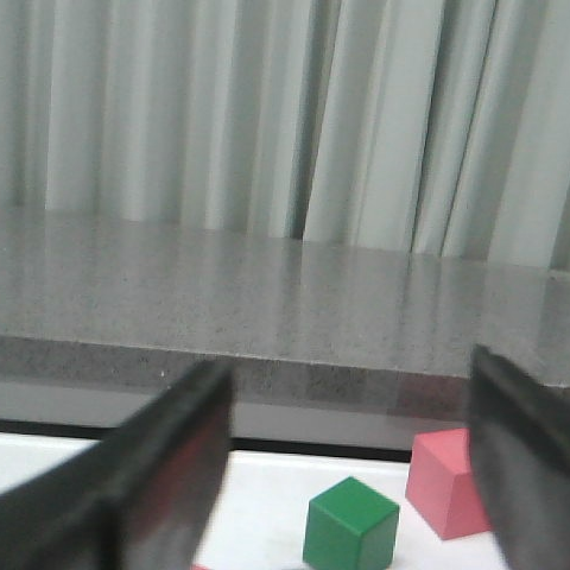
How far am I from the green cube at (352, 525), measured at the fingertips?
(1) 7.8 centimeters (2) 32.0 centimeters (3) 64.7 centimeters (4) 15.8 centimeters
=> (2) 32.0 centimeters
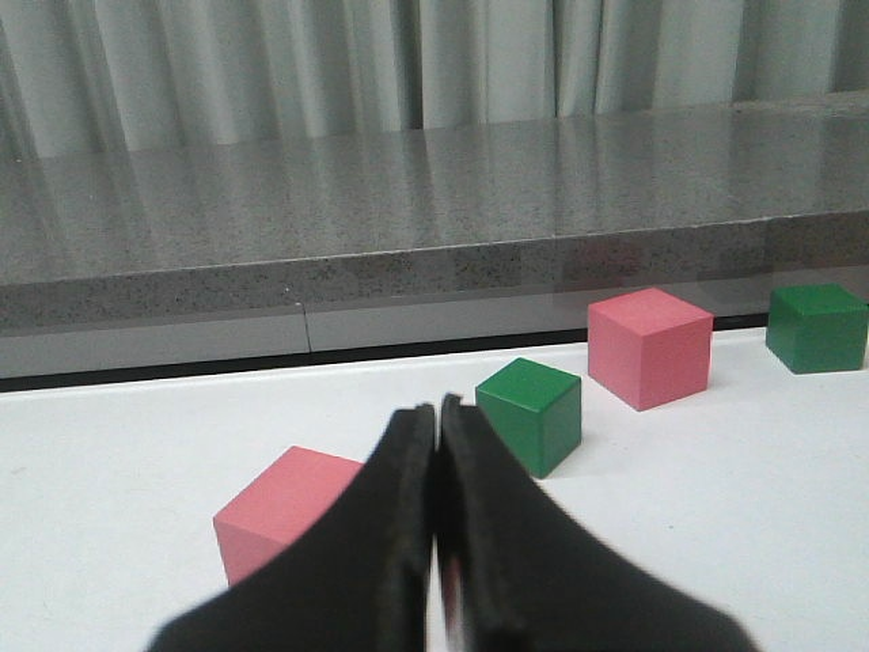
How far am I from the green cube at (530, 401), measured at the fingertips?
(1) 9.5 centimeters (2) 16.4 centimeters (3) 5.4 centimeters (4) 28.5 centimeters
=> (4) 28.5 centimeters
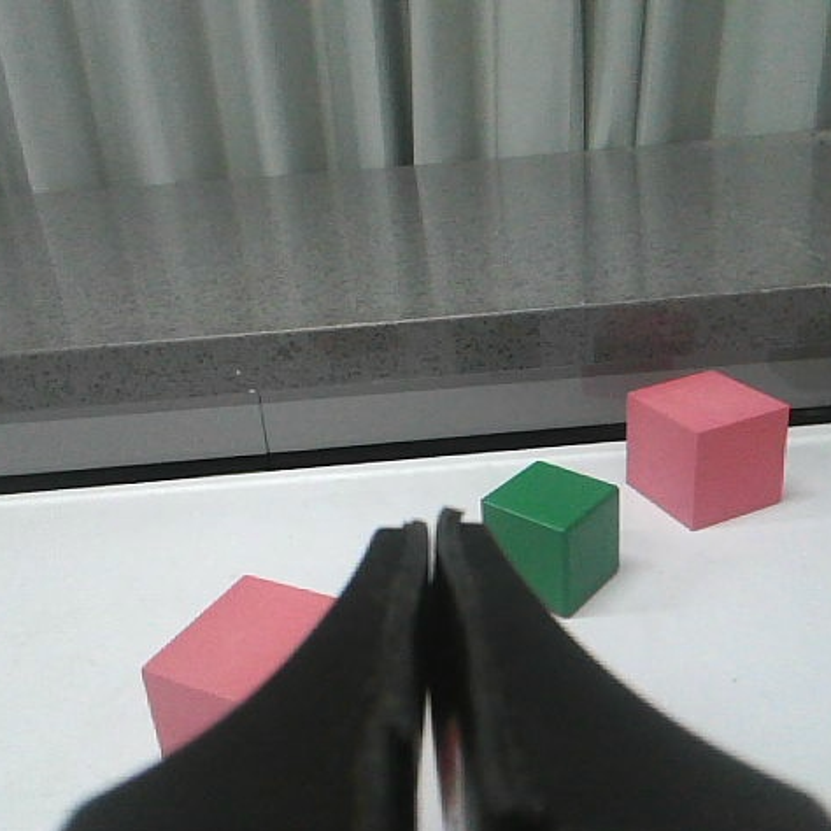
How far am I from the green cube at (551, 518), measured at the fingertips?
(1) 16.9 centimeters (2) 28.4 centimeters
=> (2) 28.4 centimeters
